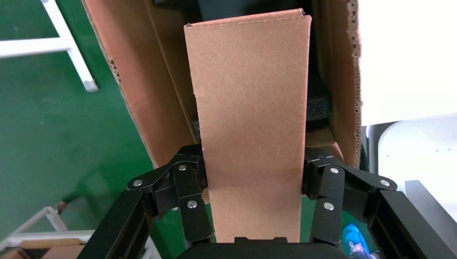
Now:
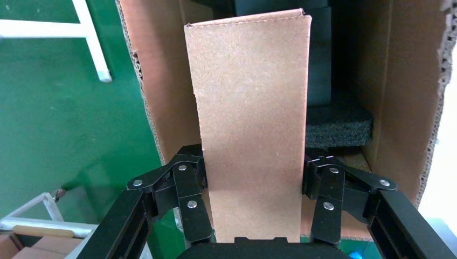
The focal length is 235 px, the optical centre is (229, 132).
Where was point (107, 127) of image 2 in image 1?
[99, 135]
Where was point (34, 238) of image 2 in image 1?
[42, 251]
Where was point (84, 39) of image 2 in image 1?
[66, 51]
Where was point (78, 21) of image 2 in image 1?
[57, 35]
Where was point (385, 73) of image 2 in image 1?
[331, 53]
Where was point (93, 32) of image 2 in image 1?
[73, 43]
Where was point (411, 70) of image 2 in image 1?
[342, 49]
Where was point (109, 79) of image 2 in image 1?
[95, 88]
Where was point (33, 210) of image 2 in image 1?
[37, 225]
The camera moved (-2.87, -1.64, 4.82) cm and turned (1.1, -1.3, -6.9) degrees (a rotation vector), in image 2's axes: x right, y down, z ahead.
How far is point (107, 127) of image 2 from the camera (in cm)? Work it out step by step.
Same point in image 1: (99, 135)
Lens distortion: small
Without the rotation = (99, 135) rotated by (-1.1, 1.3, 6.9) degrees = (106, 124)
Disparity in y = 124 - 127 = -3 px, too small to triangulate
Depth: about 138.6 cm
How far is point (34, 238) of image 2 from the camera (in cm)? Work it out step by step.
Same point in image 1: (42, 251)
Lens distortion: small
Without the rotation = (42, 251) rotated by (-1.1, 1.3, 6.9) degrees = (36, 232)
Disparity in y = 232 - 238 = -6 px, too small to triangulate
Depth: about 123.8 cm
